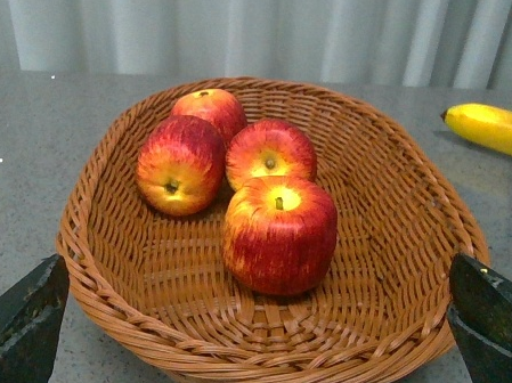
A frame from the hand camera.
Reaching the apple basket at x=258, y=356 means the fingers travel 1.0 cm to the right, 8.5 cm down and 4.0 cm forward.
